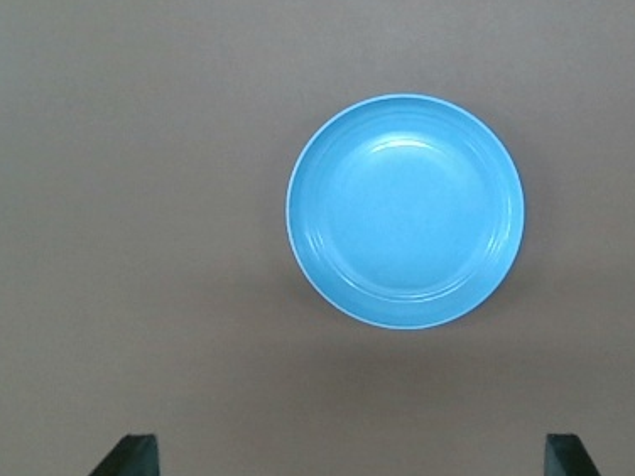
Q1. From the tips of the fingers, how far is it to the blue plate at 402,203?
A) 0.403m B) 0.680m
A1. A) 0.403m

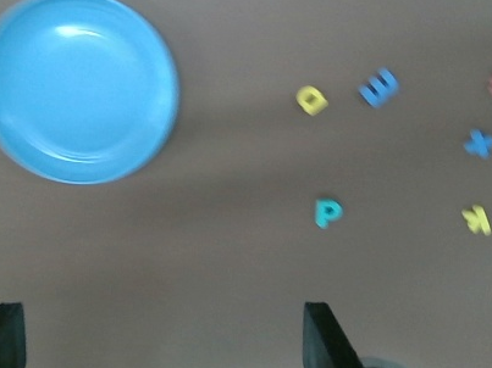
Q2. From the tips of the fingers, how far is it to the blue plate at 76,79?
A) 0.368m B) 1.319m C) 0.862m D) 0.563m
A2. A) 0.368m

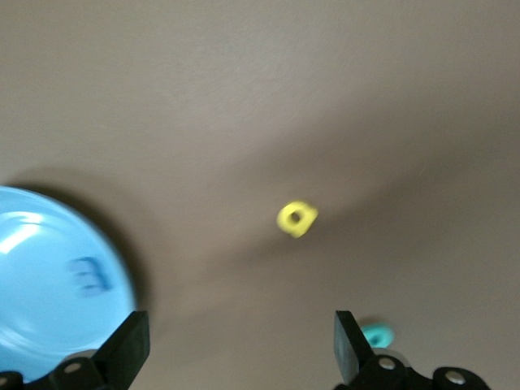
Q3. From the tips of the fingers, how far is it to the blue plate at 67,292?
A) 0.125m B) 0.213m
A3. B) 0.213m

